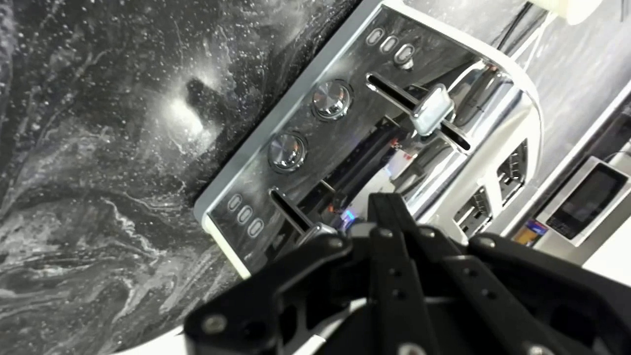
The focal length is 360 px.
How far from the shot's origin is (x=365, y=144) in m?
0.281

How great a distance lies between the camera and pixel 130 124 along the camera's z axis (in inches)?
10.39

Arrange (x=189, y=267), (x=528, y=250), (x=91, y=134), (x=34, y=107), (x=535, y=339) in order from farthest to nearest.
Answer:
1. (x=189, y=267)
2. (x=91, y=134)
3. (x=34, y=107)
4. (x=528, y=250)
5. (x=535, y=339)

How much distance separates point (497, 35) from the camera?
1.694 ft

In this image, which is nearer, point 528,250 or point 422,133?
point 528,250

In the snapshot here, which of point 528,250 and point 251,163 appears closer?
point 528,250

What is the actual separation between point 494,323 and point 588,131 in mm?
1514

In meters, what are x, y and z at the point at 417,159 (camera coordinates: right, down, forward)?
(0.073, -0.014, 0.266)

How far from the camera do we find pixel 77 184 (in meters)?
0.267

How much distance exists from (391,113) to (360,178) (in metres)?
0.056

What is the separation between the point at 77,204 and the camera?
276 millimetres

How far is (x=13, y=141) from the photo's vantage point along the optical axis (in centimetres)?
22.5

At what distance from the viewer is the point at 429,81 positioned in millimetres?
269

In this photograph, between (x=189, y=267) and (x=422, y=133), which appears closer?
(x=422, y=133)

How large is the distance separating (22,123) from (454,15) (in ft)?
1.404

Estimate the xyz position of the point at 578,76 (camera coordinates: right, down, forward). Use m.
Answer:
(0.608, -0.238, 0.844)

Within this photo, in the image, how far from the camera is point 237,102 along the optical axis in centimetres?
30.9

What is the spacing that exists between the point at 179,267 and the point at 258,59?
0.772 feet

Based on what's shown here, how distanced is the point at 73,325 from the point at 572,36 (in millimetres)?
881

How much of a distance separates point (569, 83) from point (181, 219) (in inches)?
35.08

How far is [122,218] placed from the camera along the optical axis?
0.308 meters

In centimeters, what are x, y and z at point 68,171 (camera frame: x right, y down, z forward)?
(-17.7, -0.5, 25.7)

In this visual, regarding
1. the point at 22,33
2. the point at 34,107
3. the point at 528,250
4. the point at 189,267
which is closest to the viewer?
the point at 528,250
